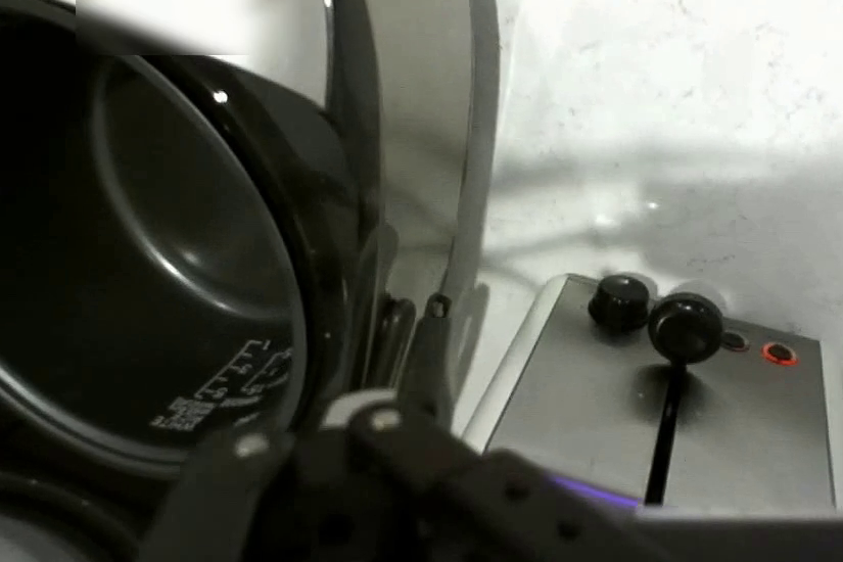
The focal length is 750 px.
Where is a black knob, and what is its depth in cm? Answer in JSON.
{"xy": [617, 305], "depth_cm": 35.3}
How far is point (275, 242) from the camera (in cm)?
25.7
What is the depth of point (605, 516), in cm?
8.6
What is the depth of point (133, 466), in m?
0.344
